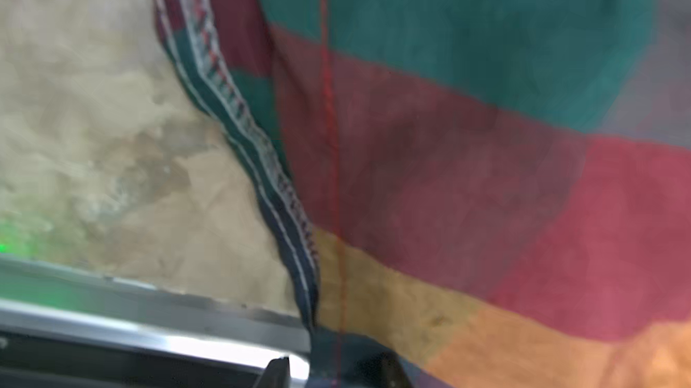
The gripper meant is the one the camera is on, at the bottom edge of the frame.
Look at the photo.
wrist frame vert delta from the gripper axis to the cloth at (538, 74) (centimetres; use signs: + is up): +7.7
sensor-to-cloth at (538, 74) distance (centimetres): 5.7
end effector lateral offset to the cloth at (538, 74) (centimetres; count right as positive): +3.4
